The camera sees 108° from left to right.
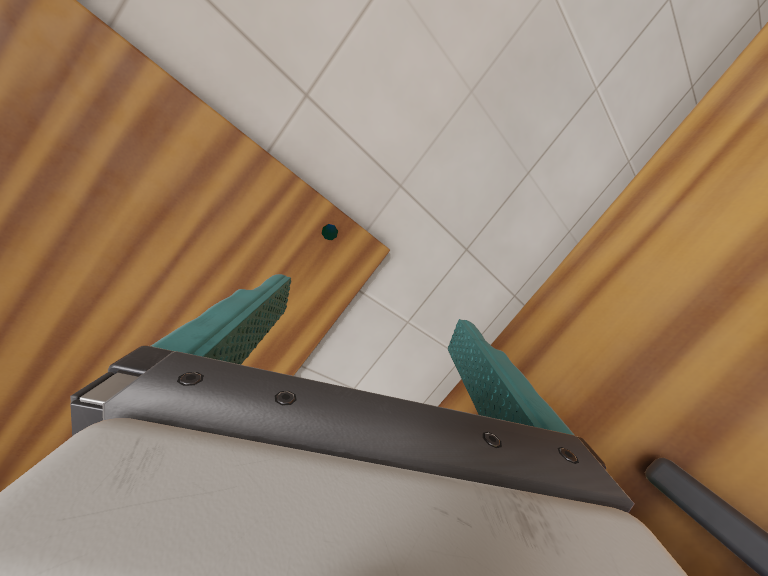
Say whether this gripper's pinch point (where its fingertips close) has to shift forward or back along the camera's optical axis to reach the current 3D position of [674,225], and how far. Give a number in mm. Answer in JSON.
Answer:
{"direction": "forward", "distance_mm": 56}

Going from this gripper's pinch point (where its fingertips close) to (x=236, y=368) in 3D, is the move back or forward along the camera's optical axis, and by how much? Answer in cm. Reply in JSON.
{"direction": "back", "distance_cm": 11.6}

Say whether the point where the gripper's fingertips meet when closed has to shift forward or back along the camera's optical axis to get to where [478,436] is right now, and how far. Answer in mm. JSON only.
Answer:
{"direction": "back", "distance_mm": 116}

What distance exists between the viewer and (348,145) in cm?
45.4

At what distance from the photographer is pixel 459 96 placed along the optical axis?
0.481m

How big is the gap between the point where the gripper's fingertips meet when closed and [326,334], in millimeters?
406

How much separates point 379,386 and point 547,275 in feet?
1.632

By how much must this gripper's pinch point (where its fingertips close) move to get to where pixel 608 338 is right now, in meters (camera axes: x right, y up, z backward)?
(0.194, -0.024, -0.049)

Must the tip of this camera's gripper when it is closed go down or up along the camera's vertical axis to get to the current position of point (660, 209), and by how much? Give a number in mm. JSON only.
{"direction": "up", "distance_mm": 89}

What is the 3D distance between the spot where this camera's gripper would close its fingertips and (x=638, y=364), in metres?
0.204

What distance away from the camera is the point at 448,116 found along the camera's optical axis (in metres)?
0.487

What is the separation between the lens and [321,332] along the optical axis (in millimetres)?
535

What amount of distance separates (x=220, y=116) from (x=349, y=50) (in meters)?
0.208

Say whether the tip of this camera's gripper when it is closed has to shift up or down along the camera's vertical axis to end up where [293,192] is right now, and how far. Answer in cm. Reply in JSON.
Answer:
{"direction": "up", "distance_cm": 16.5}

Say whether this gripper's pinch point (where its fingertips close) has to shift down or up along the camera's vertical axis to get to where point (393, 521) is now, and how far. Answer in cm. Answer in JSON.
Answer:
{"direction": "down", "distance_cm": 1.9}

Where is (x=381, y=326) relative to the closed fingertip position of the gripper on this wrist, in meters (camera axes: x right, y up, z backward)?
(0.002, -0.065, -0.418)

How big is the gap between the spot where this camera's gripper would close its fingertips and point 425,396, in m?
0.611

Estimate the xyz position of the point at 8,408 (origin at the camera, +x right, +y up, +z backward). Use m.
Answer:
(-0.559, -0.179, -0.418)

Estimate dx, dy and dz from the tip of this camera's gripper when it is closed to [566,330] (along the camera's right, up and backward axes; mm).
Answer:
(178, -22, -78)

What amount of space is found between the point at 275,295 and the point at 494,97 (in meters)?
0.553
